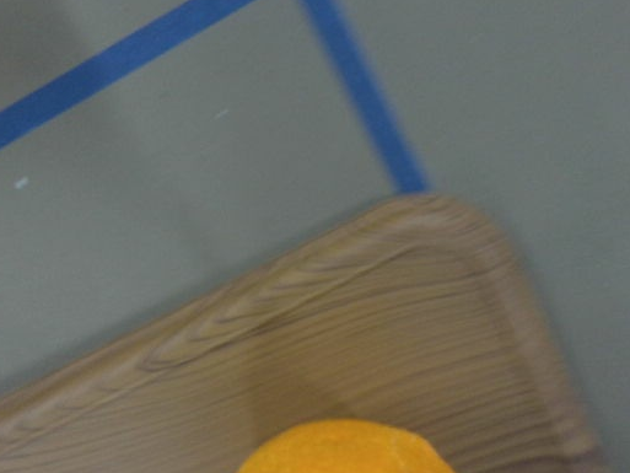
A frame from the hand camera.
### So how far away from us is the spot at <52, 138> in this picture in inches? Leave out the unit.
7.0

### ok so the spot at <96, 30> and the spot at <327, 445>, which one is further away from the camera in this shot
spot at <96, 30>

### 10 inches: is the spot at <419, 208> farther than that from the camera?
no

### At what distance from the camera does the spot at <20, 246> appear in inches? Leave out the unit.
7.1

